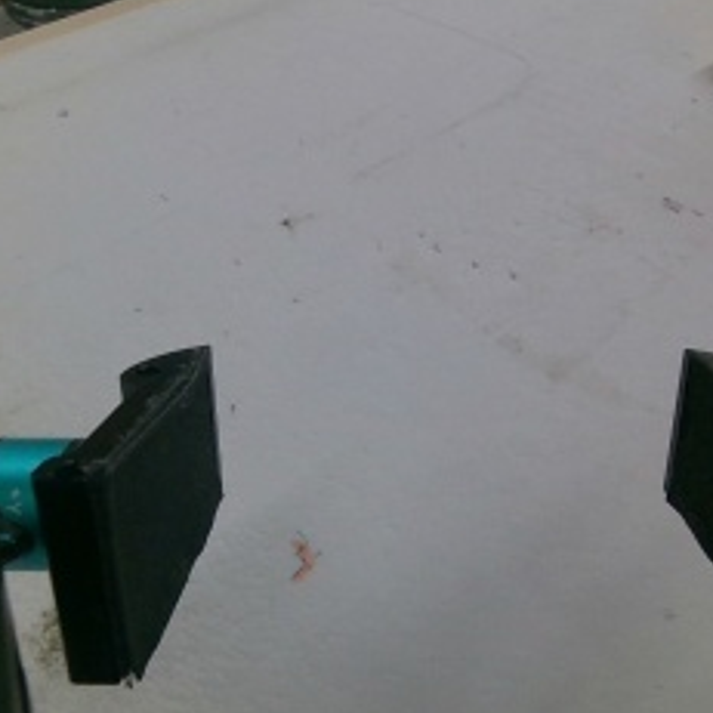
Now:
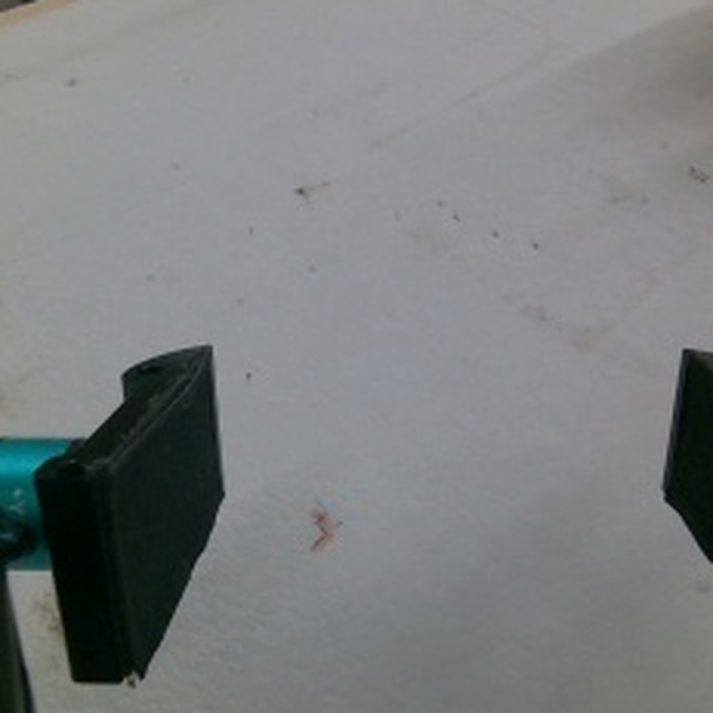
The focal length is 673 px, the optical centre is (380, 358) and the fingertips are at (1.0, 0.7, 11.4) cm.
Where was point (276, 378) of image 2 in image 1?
[259, 409]
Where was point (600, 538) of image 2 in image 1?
[571, 567]
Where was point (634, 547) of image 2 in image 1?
[604, 577]
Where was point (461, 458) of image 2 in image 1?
[438, 488]
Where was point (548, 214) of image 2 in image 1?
[525, 245]
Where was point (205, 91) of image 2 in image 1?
[194, 121]
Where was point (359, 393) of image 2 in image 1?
[340, 424]
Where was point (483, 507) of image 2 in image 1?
[458, 537]
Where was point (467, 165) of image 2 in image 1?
[448, 195]
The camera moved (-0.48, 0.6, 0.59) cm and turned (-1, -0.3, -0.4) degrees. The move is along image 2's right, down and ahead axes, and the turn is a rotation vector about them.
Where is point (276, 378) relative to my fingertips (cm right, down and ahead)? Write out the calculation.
In image 1: (259, 409)
Lens distortion: small, but the point shifts too little to triangulate reliably
Depth by eye: about 19.6 cm
Right of the camera = (x - centre x) * depth / focal length = (276 - 380) * 19.6 / 673 = -3.0 cm
Down from the camera = (y - centre y) * depth / focal length = (378 - 358) * 19.6 / 673 = 0.6 cm
From the fingertips = (right, down, depth) - fingertips = (-3.0, 0.6, 19.6) - (1.0, 0.7, 11.4) = (-4.0, -0.1, 8.2) cm
If I closed now, would that point be between the fingertips? no
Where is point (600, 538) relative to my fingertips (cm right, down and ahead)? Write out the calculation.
In image 1: (571, 567)
Lens distortion: small
With the camera's turn undone = (571, 567) rotated by (1, 0.3, 0.4) degrees = (572, 556)
Disparity in x = 572 - 600 = -28 px
Pixels from centre = 572 - 380 = 192 px
Depth = (focal length * move right - pixels from centre * move ahead) / disparity = (673 * (-0.48) - 192 * 0.59) / (-28) = (-323.04 - 113.28) / (-28) = -436.32 / (-28) = 15.6 cm
Right of the camera = (x - centre x) * depth / focal length = (600 - 380) * 15.6 / 673 = 5.1 cm
Down from the camera = (y - centre y) * depth / focal length = (538 - 358) * 15.6 / 673 = 4.2 cm
From the fingertips = (right, down, depth) - fingertips = (5.1, 4.2, 15.6) - (1.0, 0.7, 11.4) = (4.1, 3.5, 4.2) cm
If I closed now, would that point be between the fingertips? no
